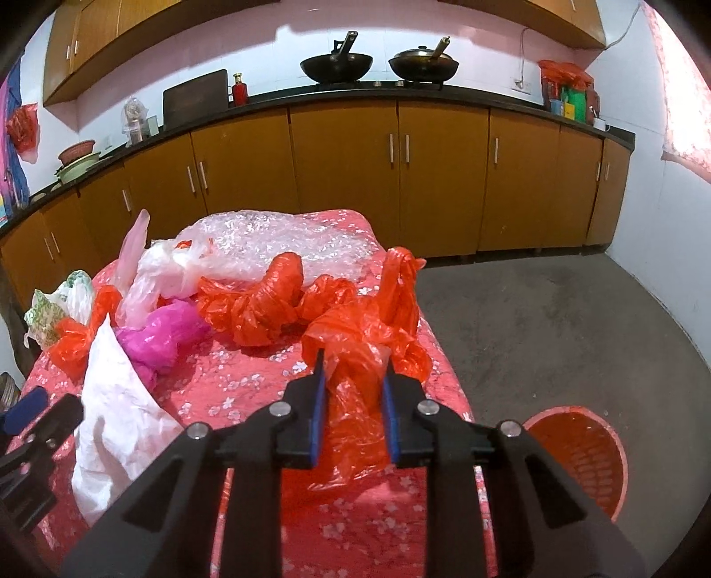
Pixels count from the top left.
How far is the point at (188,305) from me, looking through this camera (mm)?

Roughly 191 mm.

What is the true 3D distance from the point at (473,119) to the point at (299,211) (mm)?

About 774 mm apart.

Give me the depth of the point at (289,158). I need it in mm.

Close to 874 mm.

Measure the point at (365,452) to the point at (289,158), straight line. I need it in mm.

It comes to 973 mm.

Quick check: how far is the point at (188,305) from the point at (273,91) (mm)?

My estimate is 1455 mm.

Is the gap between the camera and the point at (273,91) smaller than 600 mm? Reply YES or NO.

NO.

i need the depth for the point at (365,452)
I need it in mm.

Depth: 98 mm.

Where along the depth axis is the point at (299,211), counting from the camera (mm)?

Roughly 999 mm.

